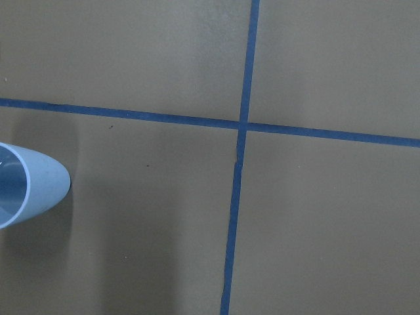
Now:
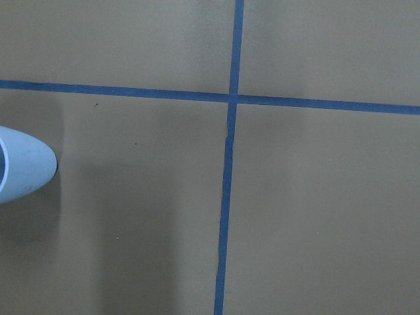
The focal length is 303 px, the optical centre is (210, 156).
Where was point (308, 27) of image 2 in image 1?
[316, 60]
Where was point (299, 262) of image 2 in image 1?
[302, 287]
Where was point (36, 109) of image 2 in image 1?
[53, 129]
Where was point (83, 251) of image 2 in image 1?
[92, 269]
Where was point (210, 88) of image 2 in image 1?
[221, 115]
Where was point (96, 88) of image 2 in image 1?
[112, 111]
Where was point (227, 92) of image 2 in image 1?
[237, 119]
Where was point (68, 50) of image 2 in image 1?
[87, 74]
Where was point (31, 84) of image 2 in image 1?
[49, 105]
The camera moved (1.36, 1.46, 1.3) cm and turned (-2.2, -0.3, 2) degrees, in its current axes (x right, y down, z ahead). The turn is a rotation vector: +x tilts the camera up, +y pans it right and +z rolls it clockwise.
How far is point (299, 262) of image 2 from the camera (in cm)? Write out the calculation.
In image 1: (302, 287)
Lens distortion: small
With the camera's turn undone = (302, 287) rotated by (2.2, 0.3, -2) degrees = (307, 270)
Disparity in x = 307 - 299 = 8 px, too small to triangulate
Depth ≈ 35.5 cm
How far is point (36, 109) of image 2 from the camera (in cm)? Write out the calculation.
In image 1: (53, 129)
Lens distortion: small
With the camera's turn undone = (53, 129) rotated by (2.2, 0.3, -2) degrees = (53, 123)
Disparity in x = 53 - 36 = 17 px
Pixels from centre = 53 - 210 = -157 px
Depth = (focal length × move right - pixels from centre × move ahead) / disparity = (303 × 1.36 - (-157) × 1.3) / 17 = (412.08 - (-204.1)) / 17 = 616.18 / 17 = 36.2 cm
